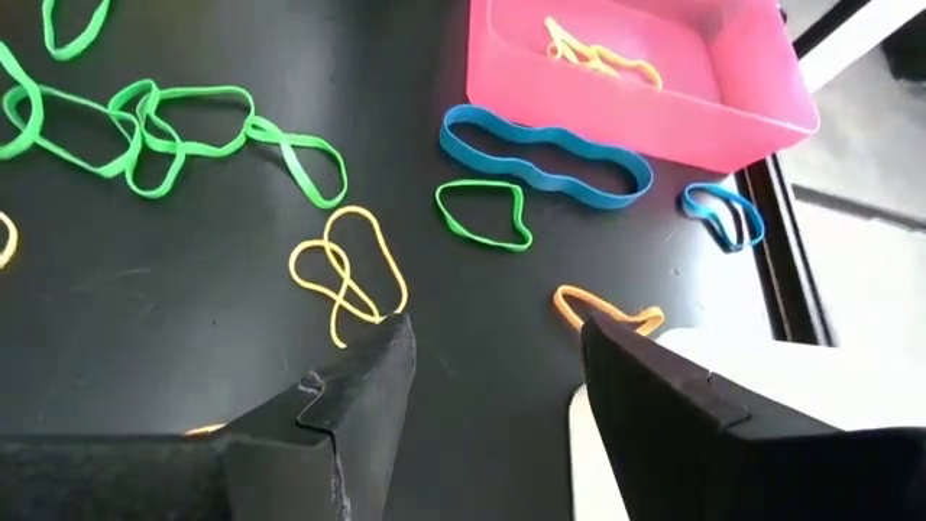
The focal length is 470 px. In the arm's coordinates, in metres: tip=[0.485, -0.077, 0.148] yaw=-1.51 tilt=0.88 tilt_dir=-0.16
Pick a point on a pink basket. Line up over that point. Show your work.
Pink basket: pixel (731, 113)
Spot straight below the gripper: (404, 430)
Gap right in the image ~ 0.198 m
Gap up in the image ~ 0.201 m
Image right, in the arm's axes = (cos(yaw), sin(yaw)) = (cos(-1.51), sin(-1.51)) = (0.061, -0.998)
Image up, in the arm's axes = (-sin(yaw), cos(yaw)) = (0.998, 0.061)
Move = gap right * image right + gap up * image up = 0.198 * (0.061, -0.998) + 0.201 * (0.998, 0.061) = (0.213, -0.185) m
New position = tip + move = (0.485, -0.077) + (0.213, -0.185) = (0.698, -0.262) m
Length of the move = sqrt(0.213**2 + (-0.185)**2) = 0.282 m
Lined up to begin with (within 0.02 m)? 0.282 >= 0.02, so no
